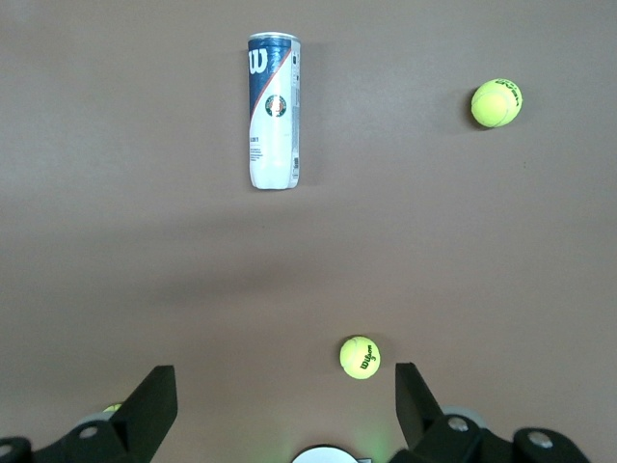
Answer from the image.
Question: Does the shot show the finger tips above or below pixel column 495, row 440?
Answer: Above

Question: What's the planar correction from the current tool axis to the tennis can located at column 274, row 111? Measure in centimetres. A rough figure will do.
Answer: Left 4 centimetres and up 19 centimetres

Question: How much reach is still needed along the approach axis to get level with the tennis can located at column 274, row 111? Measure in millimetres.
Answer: 375 millimetres

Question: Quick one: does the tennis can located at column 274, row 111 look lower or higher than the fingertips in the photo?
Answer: Higher

